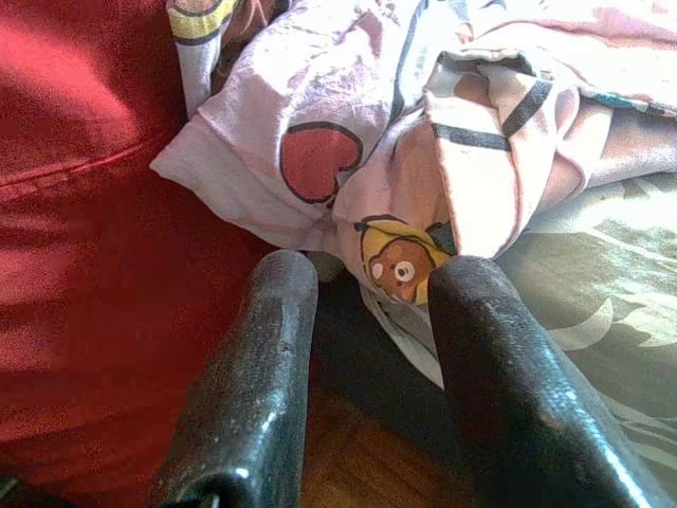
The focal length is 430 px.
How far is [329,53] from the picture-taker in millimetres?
280

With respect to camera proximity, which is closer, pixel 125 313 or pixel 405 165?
pixel 405 165

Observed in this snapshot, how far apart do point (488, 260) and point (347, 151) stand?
21.0 centimetres

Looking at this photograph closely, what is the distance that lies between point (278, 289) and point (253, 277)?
15 mm

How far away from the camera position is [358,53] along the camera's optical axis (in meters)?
0.282

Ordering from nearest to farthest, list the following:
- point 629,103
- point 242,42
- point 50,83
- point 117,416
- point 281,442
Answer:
point 281,442
point 50,83
point 629,103
point 242,42
point 117,416

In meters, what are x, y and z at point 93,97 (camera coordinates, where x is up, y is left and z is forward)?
(0.086, 0.137, 0.240)

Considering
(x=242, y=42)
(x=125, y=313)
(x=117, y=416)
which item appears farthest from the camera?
(x=117, y=416)

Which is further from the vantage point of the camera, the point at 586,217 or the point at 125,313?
the point at 125,313

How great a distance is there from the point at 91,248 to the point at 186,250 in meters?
0.073

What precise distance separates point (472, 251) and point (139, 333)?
0.950 feet

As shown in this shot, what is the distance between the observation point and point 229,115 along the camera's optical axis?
10.69 inches

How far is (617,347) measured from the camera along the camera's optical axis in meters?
0.262

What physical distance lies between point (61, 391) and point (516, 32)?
1.403ft

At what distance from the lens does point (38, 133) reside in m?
0.228

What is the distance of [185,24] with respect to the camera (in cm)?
24.9

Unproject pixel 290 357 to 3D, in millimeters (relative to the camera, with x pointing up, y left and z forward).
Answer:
(-16, 7, 65)

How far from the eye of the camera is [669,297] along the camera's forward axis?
0.252 metres

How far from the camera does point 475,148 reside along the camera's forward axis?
0.237 meters

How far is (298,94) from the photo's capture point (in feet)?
0.892

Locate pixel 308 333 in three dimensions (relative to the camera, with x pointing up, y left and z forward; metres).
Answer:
(-0.015, 0.005, 0.078)

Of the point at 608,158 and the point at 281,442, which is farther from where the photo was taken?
the point at 608,158

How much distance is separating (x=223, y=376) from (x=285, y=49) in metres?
0.262
